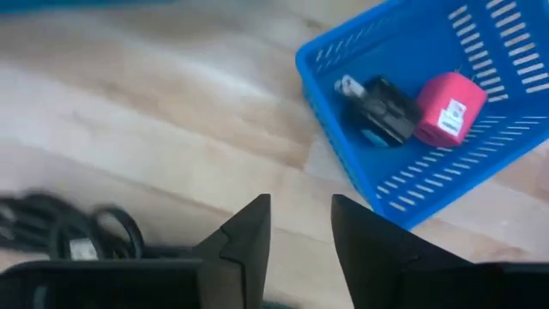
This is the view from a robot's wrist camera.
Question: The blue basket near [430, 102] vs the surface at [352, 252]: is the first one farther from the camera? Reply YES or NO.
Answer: YES

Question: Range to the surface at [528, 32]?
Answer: 17.3 cm

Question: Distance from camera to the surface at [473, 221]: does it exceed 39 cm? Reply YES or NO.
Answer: NO

